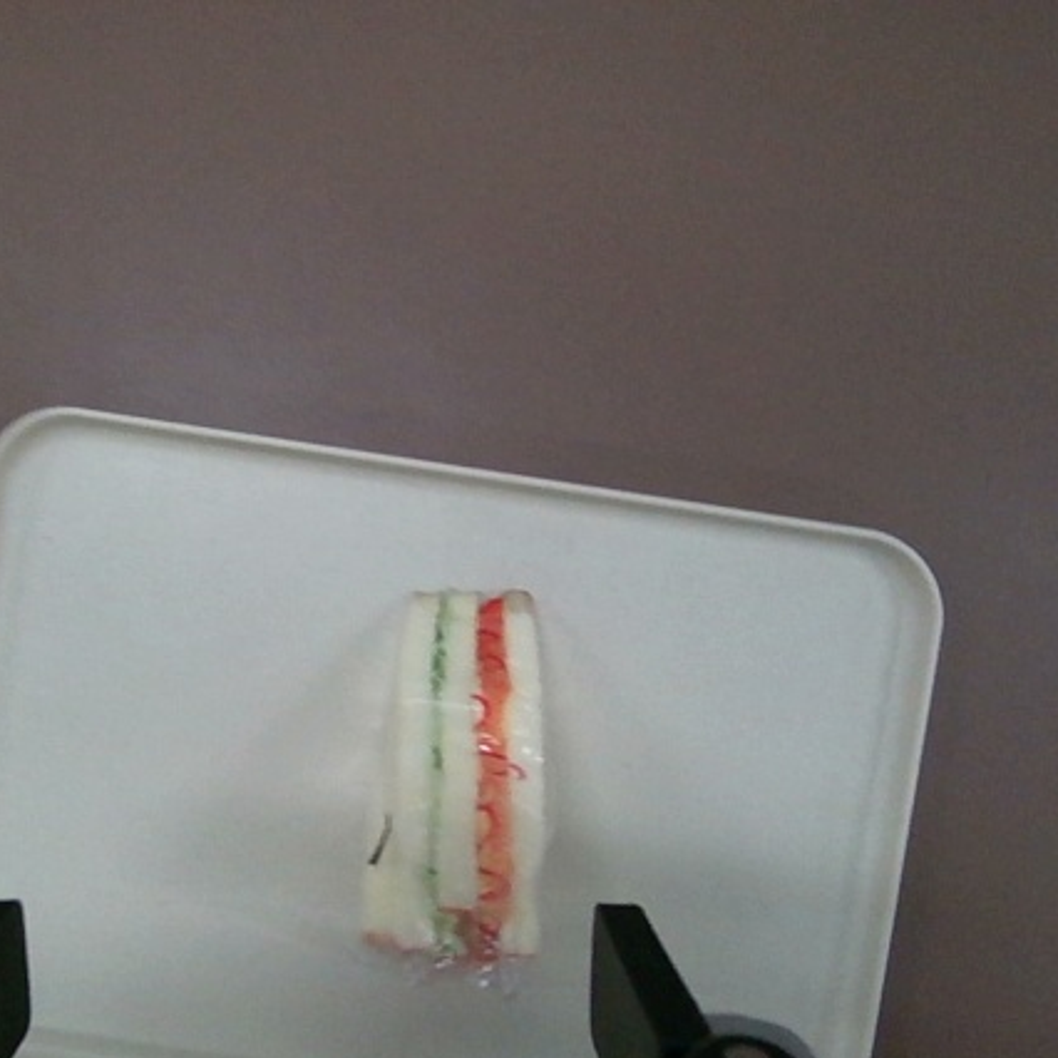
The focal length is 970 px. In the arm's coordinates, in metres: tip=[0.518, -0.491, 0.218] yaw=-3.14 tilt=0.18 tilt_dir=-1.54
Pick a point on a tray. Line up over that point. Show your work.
Tray: pixel (160, 771)
Going straight down, the gripper lands at: (359, 747)
Error right in the picture ≈ -0.080 m
Error up in the picture ≈ -0.009 m
Picture right, in the arm's axes = (cos(yaw), sin(yaw)) = (cos(-3.14), sin(-3.14)) = (-1.000, -0.002)
Picture up, in the arm's axes = (-sin(yaw), cos(yaw)) = (0.002, -1.000)
Move = error right * picture right + error up * picture up = -0.080 * (-1.000, -0.002) + (-0.009) * (0.002, -1.000) = (0.080, 0.009) m
Target = tip + move = (0.518, -0.491) + (0.080, 0.009) = (0.598, -0.482) m
Distance to move = sqrt(0.080^2 + 0.009^2) = 0.081 m
Lined up before the move (within 0.02 m)? 0.081 >= 0.02, so no
